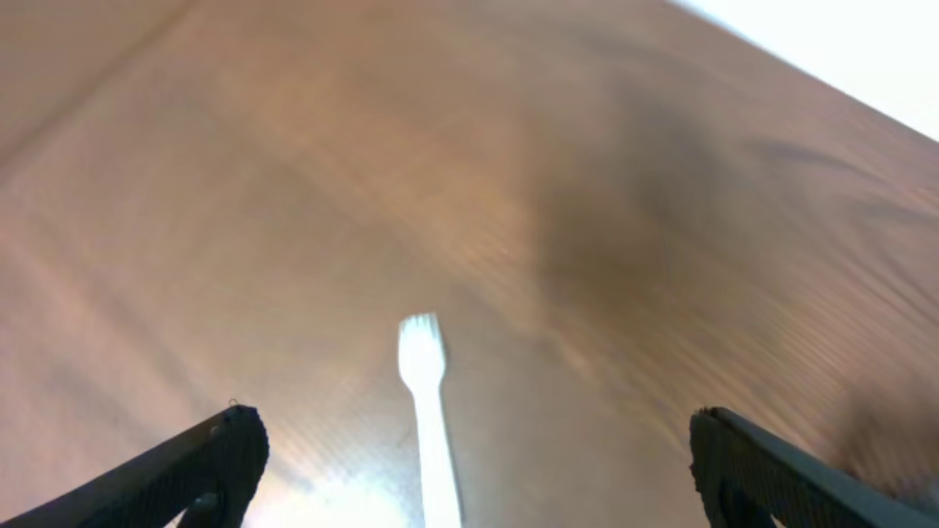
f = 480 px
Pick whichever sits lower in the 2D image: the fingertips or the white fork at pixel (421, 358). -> the fingertips
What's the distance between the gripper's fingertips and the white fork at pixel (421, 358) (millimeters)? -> 276 millimeters
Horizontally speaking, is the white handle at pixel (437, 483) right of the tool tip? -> no
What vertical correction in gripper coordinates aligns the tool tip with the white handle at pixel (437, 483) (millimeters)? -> 220 millimeters down
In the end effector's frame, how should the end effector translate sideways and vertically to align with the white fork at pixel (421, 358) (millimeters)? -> 39 millimeters left, 154 millimeters down
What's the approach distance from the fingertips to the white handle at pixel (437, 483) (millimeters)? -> 167 millimeters
